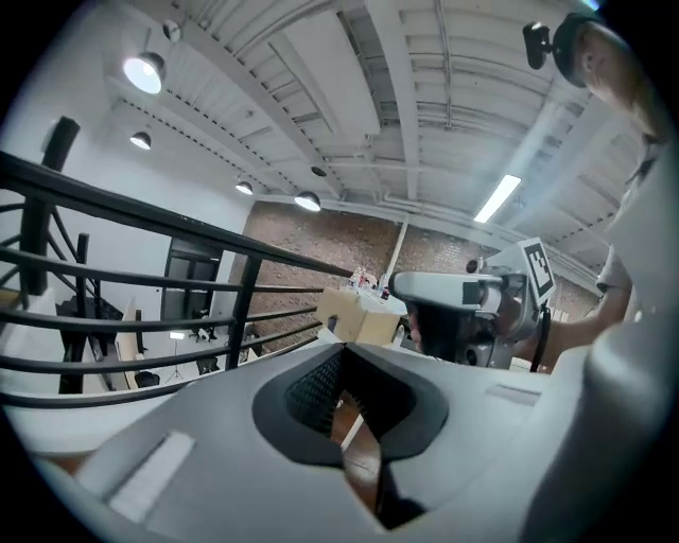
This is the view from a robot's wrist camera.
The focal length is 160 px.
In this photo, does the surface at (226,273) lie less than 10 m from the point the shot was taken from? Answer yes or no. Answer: yes
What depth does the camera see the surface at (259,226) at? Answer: 5.3 m
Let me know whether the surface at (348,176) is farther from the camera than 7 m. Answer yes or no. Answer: no
